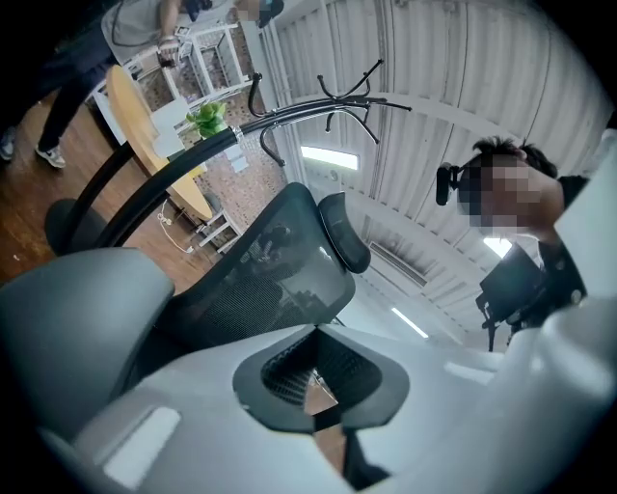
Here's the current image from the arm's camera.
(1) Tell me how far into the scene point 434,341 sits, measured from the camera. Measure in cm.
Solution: It's roughly 295.3 centimeters from the lens.
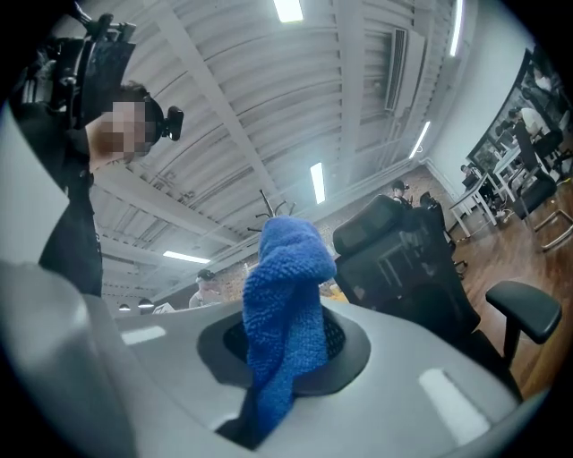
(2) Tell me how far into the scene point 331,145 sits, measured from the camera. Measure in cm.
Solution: It's roughly 230.1 centimeters from the lens.
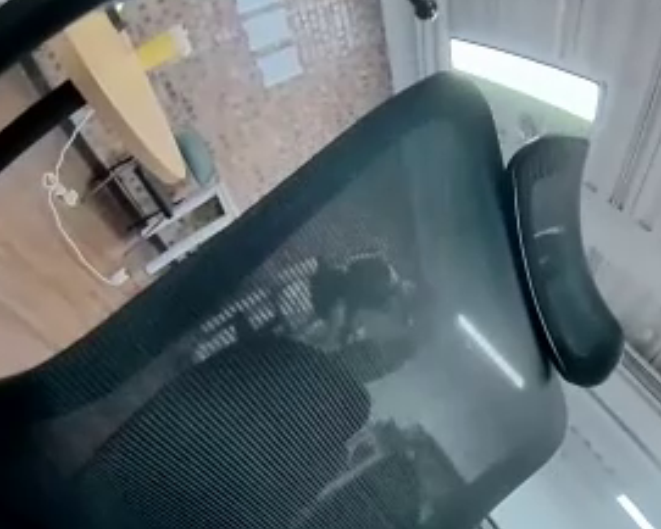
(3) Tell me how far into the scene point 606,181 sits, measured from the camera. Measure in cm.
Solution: It's roughly 208.4 centimeters from the lens.
